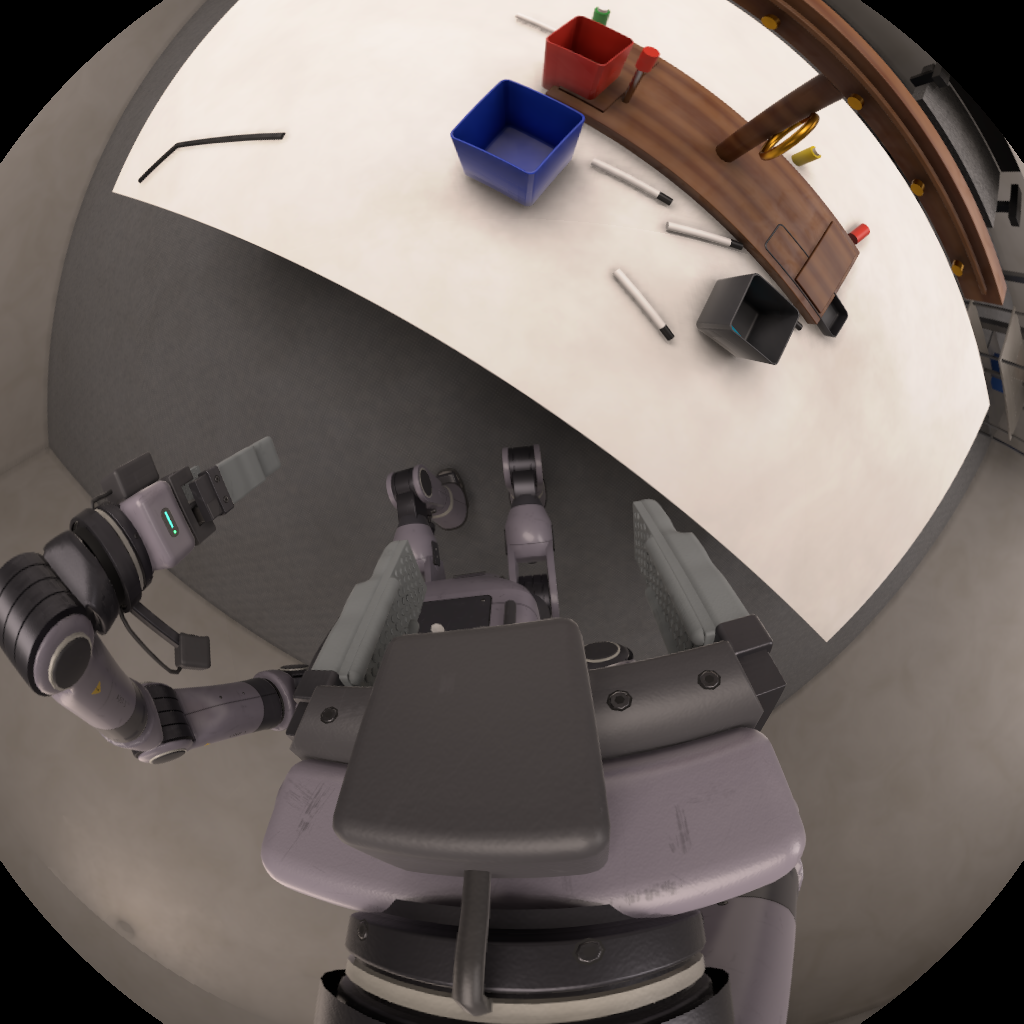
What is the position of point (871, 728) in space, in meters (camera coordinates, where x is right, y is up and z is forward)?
(2.556, -1.539, 1.429)

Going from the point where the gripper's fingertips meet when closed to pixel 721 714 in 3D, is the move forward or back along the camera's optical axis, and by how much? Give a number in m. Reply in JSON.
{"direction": "back", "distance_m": 0.106}

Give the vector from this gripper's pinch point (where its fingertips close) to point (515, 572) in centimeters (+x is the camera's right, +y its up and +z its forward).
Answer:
(0.3, -12.5, 70.6)

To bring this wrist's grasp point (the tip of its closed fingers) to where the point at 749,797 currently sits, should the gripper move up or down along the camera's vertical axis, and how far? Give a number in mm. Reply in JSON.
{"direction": "down", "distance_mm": 27}

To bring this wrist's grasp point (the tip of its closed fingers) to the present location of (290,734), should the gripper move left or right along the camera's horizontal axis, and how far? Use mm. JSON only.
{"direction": "left", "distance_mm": 62}

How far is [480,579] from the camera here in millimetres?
592

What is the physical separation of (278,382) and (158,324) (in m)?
0.879

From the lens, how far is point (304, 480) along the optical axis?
143.4 centimetres

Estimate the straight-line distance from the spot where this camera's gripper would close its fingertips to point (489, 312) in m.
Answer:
0.458

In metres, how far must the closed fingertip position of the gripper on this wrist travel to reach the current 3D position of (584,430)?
0.455

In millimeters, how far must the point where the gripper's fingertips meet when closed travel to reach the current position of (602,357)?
460

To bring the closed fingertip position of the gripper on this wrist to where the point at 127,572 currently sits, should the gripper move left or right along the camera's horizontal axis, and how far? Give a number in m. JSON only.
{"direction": "left", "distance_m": 0.222}

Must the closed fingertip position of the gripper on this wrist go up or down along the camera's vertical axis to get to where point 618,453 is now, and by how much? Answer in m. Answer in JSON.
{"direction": "up", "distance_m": 0.112}

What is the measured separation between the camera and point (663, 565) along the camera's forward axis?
10.8 cm

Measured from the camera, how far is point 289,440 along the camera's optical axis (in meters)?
1.351

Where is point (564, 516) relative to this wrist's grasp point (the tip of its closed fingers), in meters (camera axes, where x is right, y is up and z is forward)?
(0.206, -0.002, 1.334)

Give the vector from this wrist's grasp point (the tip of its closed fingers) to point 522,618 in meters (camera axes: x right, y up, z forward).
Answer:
(0.010, -0.130, 0.340)

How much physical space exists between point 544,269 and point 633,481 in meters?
1.072

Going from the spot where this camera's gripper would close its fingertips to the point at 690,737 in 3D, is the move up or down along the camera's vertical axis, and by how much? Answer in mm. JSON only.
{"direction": "down", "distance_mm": 23}
